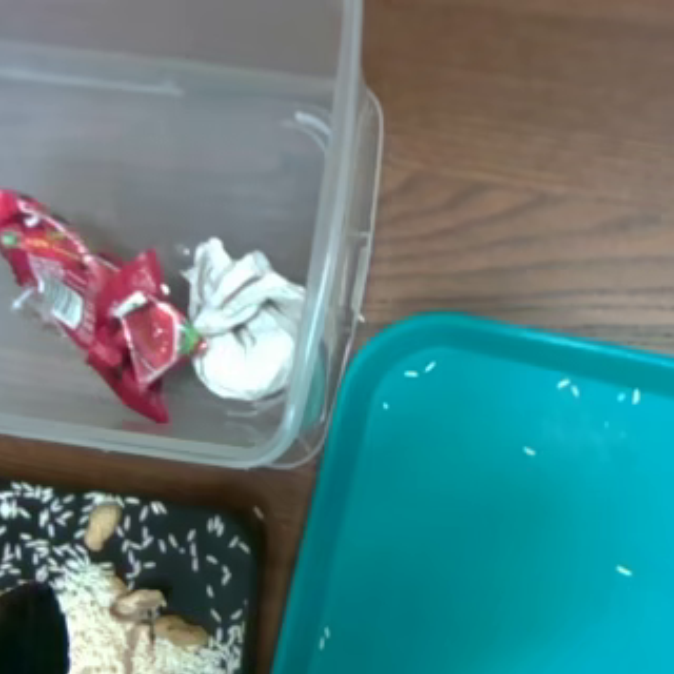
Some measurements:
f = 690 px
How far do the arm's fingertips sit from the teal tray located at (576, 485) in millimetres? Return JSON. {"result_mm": 235}
